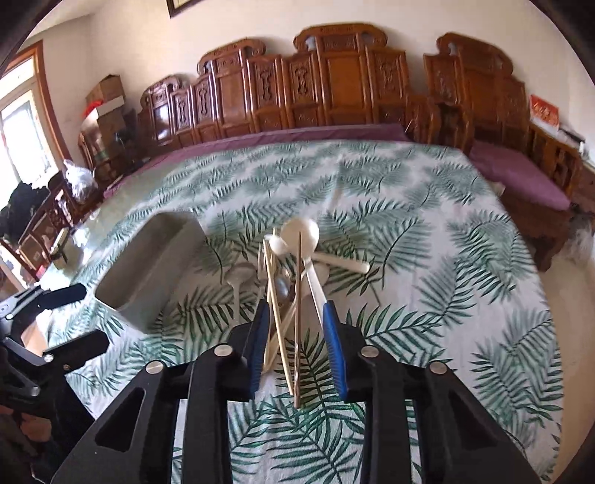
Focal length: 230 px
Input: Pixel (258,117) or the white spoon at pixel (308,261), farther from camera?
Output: pixel (258,117)
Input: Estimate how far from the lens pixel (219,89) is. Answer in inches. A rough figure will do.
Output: 46 in
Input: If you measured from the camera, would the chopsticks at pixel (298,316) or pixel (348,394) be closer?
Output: pixel (348,394)
